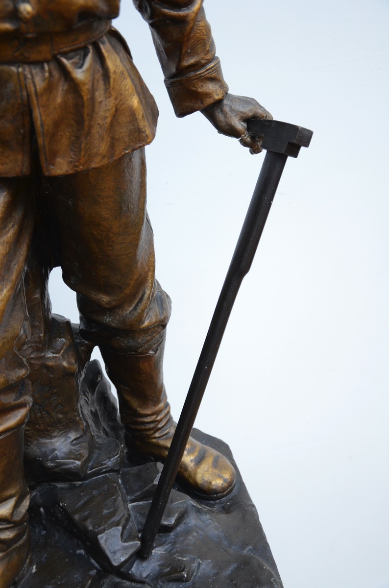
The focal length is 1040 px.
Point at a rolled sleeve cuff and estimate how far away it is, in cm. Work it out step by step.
Position in the image: (197, 88)
Opposite edges: (171, 103), (222, 75)
Size in pixels = √((222 - 171)² + (103 - 75)²) = 58 px
Actual size ≈ 3.2 cm
Depth = focal length × actual size / size in pixels = 1040 × 3.2 / 58 = 57.4 cm
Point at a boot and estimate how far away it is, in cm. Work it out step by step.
Position in the image: (161, 423)
Opposite edges: (106, 349), (217, 497)
Size in pixels = √((217 - 106)² + (497 - 349)²) = 185 px
Actual size ≈ 12.4 cm
Depth = focal length × actual size / size in pixels = 1040 × 12.4 / 185 = 69.7 cm
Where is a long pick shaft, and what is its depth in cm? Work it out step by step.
Position in the image: (216, 336)
Opposite edges: (143, 553), (278, 154)
Size in pixels = √((278 - 143)² + (553 - 154)²) = 421 px
Actual size ≈ 23.7 cm
Depth = focal length × actual size / size in pixels = 1040 × 23.7 / 421 = 58.5 cm
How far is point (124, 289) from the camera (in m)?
0.610
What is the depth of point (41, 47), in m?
0.483
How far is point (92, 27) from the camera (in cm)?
49.3
